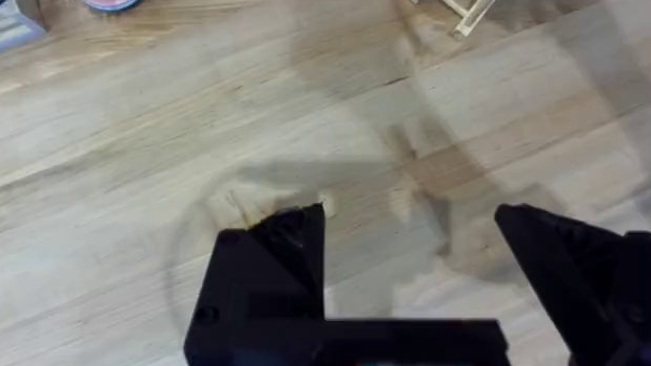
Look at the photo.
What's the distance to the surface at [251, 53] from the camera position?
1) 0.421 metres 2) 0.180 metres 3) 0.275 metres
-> 1
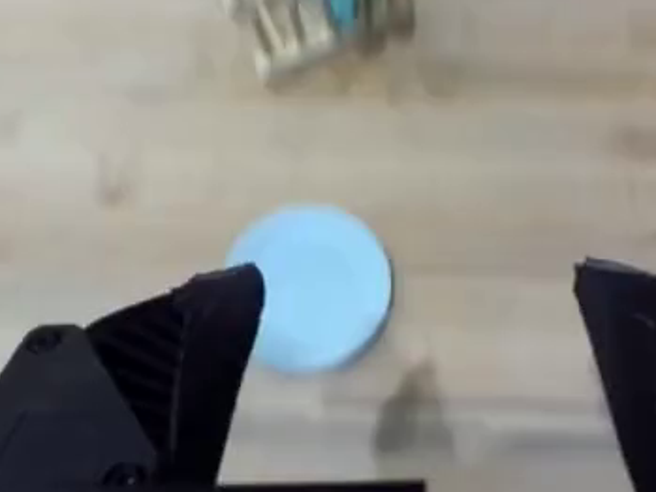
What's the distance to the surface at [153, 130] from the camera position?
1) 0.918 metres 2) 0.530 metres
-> 2
